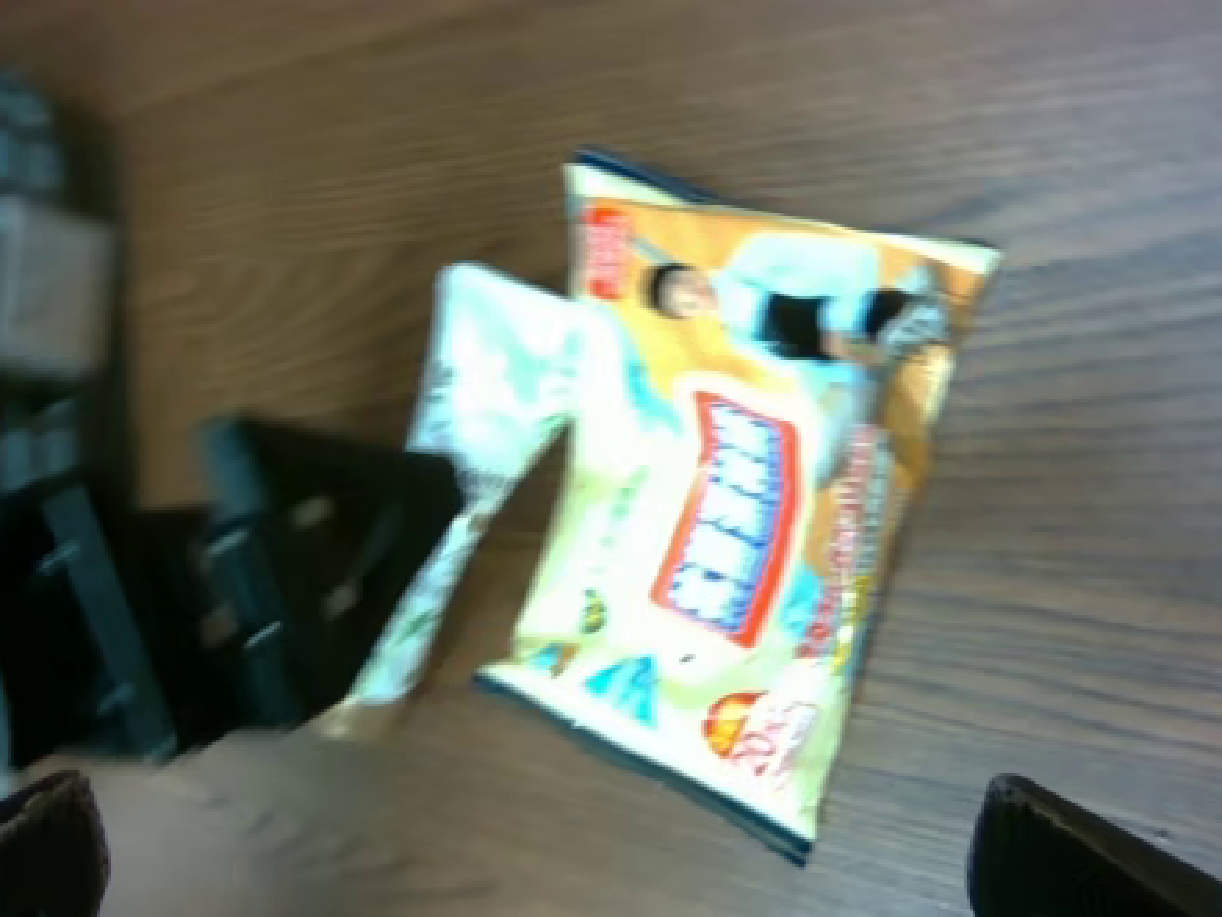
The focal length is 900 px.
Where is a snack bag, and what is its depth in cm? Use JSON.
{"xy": [771, 322], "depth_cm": 26.1}
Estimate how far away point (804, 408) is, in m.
0.26
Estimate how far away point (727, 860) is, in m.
0.34
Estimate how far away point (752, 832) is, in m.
0.32
